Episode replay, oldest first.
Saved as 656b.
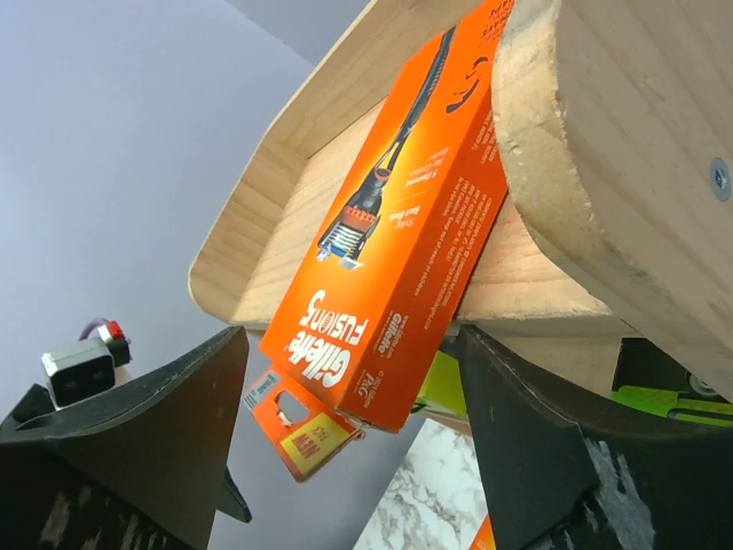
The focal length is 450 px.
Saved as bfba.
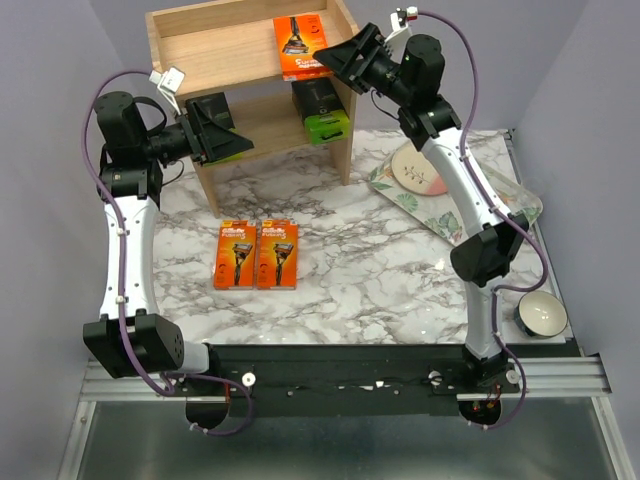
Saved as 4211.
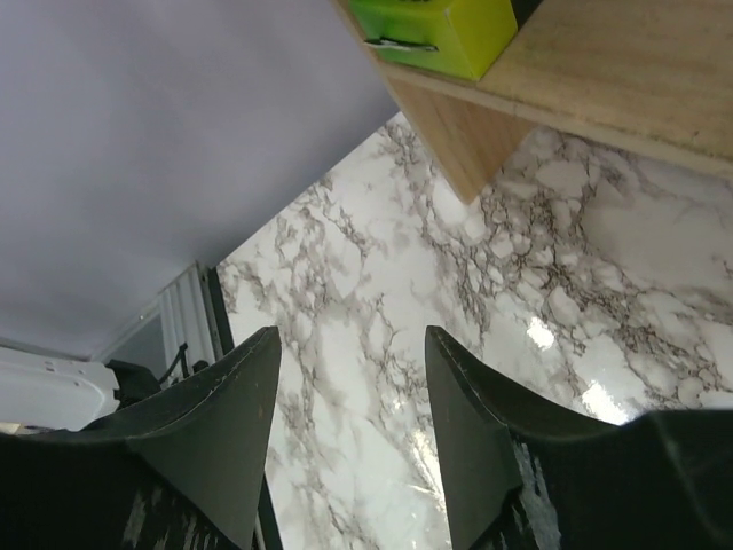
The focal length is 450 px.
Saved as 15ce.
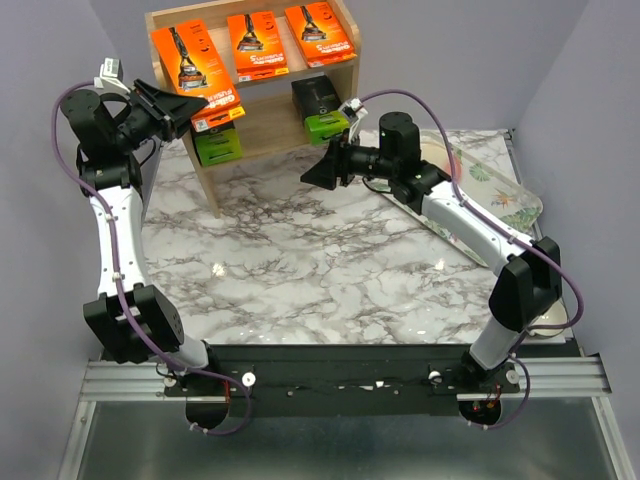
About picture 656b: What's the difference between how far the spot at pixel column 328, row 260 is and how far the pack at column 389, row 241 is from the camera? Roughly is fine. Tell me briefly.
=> Approximately 42 mm.
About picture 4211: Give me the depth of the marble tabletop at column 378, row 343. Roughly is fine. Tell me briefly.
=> 504 mm from the camera.
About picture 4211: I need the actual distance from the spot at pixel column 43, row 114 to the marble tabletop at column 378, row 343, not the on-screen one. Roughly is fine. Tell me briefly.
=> I'd say 472 mm.
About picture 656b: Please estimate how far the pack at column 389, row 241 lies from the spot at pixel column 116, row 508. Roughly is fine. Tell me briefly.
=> 108 mm or so.
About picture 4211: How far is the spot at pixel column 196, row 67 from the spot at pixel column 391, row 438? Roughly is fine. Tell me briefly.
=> I get 488 mm.
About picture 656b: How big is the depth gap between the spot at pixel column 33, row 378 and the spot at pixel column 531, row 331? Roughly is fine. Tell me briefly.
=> Roughly 457 mm farther from the camera.
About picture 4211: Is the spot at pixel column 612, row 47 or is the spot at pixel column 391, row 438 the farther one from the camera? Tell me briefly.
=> The spot at pixel column 391, row 438.
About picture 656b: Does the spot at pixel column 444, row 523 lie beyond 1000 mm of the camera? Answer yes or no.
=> no
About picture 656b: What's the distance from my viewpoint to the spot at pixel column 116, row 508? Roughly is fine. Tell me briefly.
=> Somewhere near 73 mm.
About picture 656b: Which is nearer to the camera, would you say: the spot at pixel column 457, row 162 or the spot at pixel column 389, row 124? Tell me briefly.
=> The spot at pixel column 457, row 162 is closer.
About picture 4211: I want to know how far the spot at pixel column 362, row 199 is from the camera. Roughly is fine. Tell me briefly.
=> It's about 616 mm away.
